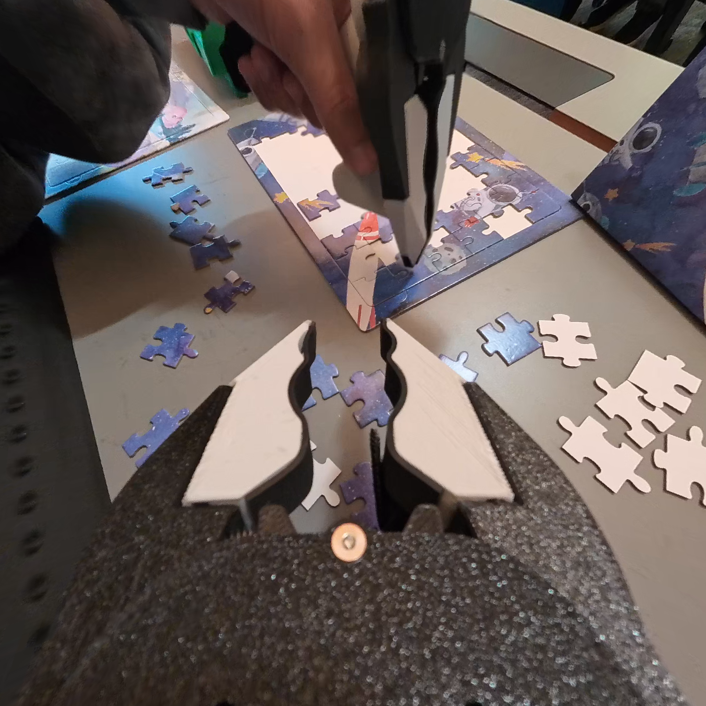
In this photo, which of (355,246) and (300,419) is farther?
(355,246)

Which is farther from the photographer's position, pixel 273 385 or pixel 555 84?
pixel 555 84

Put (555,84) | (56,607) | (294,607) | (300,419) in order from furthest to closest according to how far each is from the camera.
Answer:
(555,84) > (56,607) > (300,419) > (294,607)

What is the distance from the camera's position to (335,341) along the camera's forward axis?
0.686 ft

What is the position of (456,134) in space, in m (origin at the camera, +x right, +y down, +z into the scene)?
(0.106, -0.222, 0.302)

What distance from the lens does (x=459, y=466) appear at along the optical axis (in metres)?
0.069

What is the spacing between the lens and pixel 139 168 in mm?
313

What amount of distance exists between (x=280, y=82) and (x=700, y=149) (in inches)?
9.91

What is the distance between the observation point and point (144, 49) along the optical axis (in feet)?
0.575

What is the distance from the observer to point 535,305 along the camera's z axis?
211mm

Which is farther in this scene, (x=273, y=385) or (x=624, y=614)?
(x=273, y=385)

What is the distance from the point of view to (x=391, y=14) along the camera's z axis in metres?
0.103

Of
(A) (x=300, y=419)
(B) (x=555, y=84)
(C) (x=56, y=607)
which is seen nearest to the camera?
(A) (x=300, y=419)

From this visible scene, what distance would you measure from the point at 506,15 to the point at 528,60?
0.127m

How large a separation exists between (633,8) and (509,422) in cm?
299.1

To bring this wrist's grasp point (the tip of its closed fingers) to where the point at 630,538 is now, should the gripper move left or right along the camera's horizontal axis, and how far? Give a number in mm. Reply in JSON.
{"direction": "right", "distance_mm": 140}

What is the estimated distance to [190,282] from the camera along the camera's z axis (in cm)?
24.1

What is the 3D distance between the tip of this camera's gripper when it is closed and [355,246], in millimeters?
119

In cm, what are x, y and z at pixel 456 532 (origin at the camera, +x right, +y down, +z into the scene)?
(2.3, 4.0, 6.5)

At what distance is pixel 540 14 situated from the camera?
0.399 metres

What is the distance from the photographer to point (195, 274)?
0.245 m

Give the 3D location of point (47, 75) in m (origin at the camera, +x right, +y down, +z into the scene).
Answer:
(-0.163, -0.148, 0.158)

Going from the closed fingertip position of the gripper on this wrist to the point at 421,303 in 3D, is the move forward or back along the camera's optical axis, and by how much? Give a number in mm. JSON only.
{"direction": "forward", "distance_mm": 66}

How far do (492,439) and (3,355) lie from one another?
0.973 ft

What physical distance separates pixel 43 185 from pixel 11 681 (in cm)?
32.3

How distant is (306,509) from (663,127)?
0.326m

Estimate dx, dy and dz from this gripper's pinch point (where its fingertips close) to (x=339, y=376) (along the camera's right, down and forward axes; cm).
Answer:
(-0.8, 3.1, 4.5)
